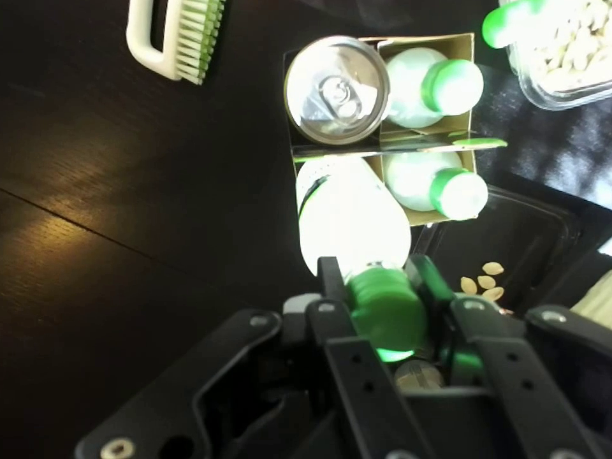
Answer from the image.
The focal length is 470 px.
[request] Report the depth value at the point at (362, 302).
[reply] 142 mm
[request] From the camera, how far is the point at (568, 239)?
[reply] 424 mm
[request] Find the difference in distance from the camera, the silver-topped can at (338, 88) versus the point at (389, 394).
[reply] 157 mm
